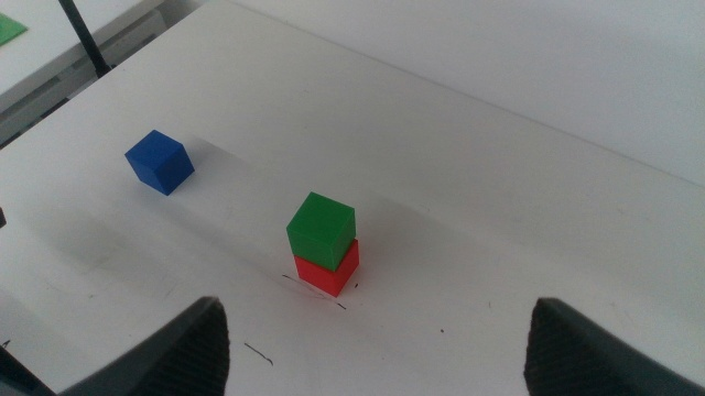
If you measured straight from the dark rod seen at x=74, y=18 to the blue cube seen at x=158, y=157 with a ruler, what would you get?
(A) 10 cm
(B) 63 cm
(C) 19 cm
(D) 34 cm
(D)
How wide must the gripper open to fit around the blue cube seen at x=158, y=157?
(A) 7 cm
(B) 4 cm
(C) 2 cm
(A)
How far is the dark rod from where the picture was taken?
(A) 341 cm
(B) 162 cm
(C) 36 cm
(D) 77 cm
(D)
Need the farther of the green cube seen at x=322, y=226 and the blue cube seen at x=158, y=157 from the camera.
(A) the green cube
(B) the blue cube
(B)
